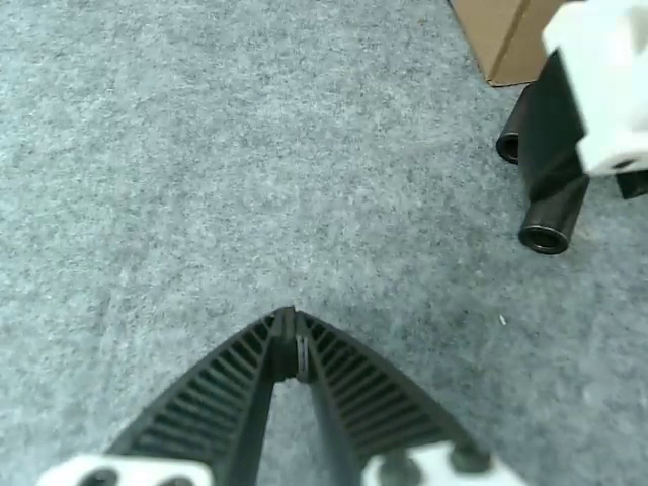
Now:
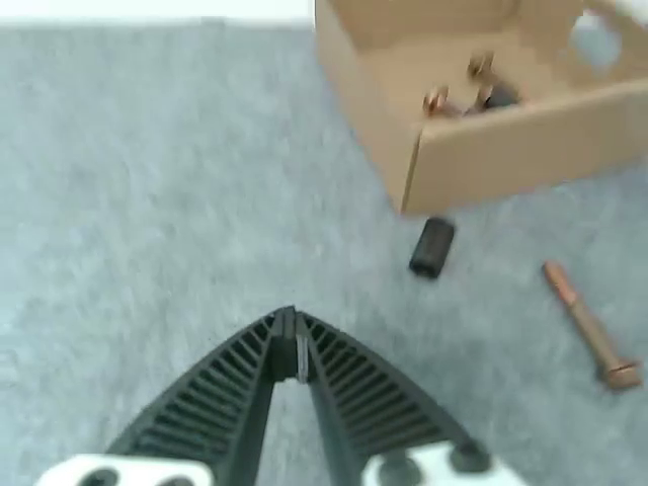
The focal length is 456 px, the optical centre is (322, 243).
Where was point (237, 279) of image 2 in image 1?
[273, 144]
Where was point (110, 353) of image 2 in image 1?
[115, 219]
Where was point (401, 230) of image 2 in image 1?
[487, 100]
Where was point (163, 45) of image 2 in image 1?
out of view
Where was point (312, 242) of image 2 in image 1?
[370, 105]
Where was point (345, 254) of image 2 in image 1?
[412, 124]
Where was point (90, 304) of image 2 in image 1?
[92, 158]
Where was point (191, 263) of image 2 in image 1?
[217, 119]
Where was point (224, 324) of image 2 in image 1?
[254, 197]
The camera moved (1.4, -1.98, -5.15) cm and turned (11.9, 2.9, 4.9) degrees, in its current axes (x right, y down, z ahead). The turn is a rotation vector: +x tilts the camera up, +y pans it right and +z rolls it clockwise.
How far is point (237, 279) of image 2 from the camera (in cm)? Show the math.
Match in image 1: (273, 144)
Lens distortion: small
Without the rotation = (273, 144) rotated by (-11.9, -2.9, -4.9) degrees = (247, 245)
Disparity in y = 245 - 279 = -34 px
Pixels from centre = 245 - 243 = 2 px
Depth = (focal length × move down - pixels from centre × move ahead) / disparity = (456 × (-1.98) - 2 × (-5.15)) / (-34) = (-902.88 - (-10.3)) / (-34) = -892.58 / (-34) = 26.3 cm
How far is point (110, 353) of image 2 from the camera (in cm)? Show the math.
Match in image 1: (115, 219)
Lens distortion: small
Without the rotation = (115, 219) rotated by (-11.9, -2.9, -4.9) degrees = (86, 334)
Disparity in x = 86 - 110 = -24 px
Pixels from centre = 86 - 322 = -236 px
Depth = (focal length × move right - pixels from centre × move ahead) / disparity = (456 × 1.4 - (-236) × (-5.15)) / (-24) = (638.4 - 1215.4) / (-24) = -577 / (-24) = 24.0 cm
